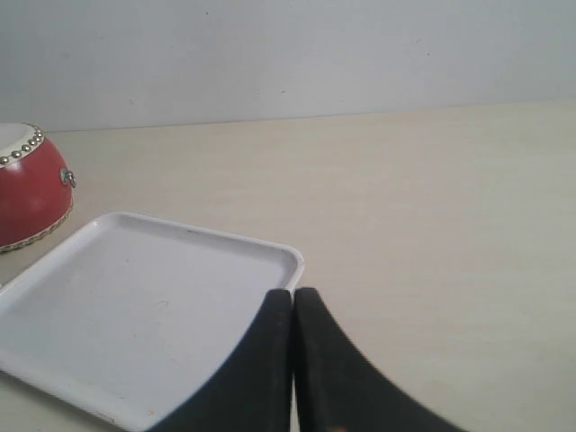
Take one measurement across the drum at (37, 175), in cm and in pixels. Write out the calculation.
Actual span ≈ 12.0 cm
Opposite edges: (37, 128), (37, 238)
Span in the image = 238 − 128 = 110 px
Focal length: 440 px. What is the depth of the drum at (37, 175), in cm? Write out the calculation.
Depth = focal length × actual span ÷ span in the image = 440 × 12.0 ÷ 110 = 48.0 cm
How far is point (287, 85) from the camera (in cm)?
66.5
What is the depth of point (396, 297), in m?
0.36
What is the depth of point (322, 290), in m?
0.38
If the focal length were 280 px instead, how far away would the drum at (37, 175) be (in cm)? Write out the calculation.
Depth = focal length × actual span ÷ span in the image = 280 × 12.0 ÷ 110 = 30.5 cm
